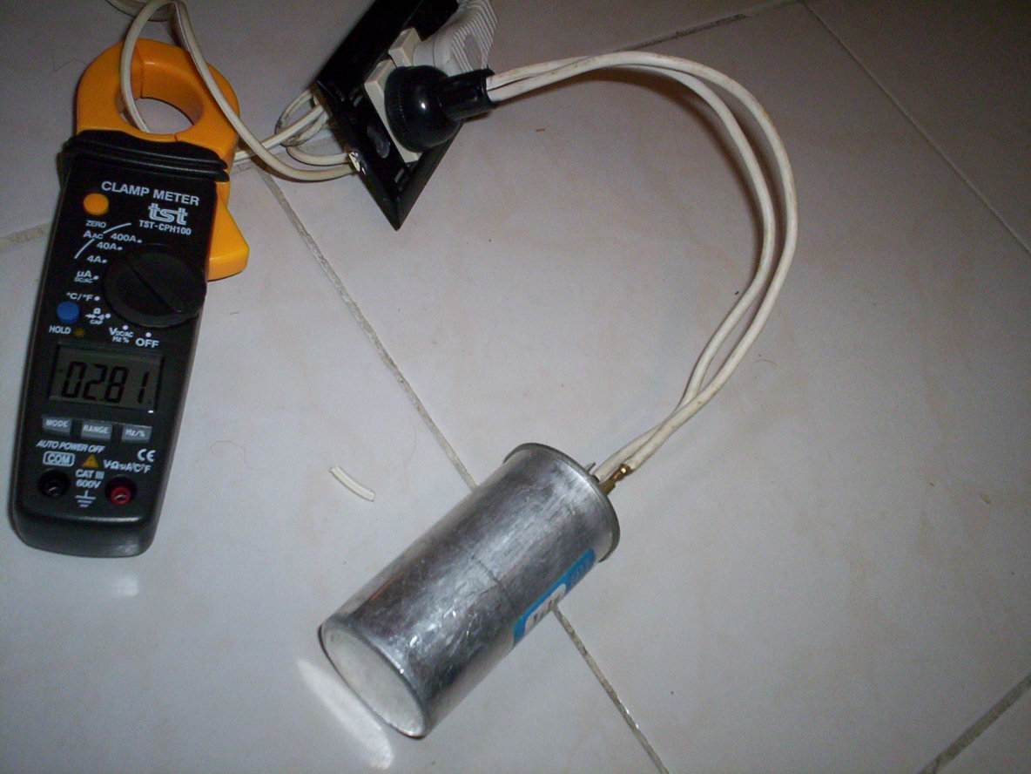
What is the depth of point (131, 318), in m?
0.348
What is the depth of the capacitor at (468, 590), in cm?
35.3
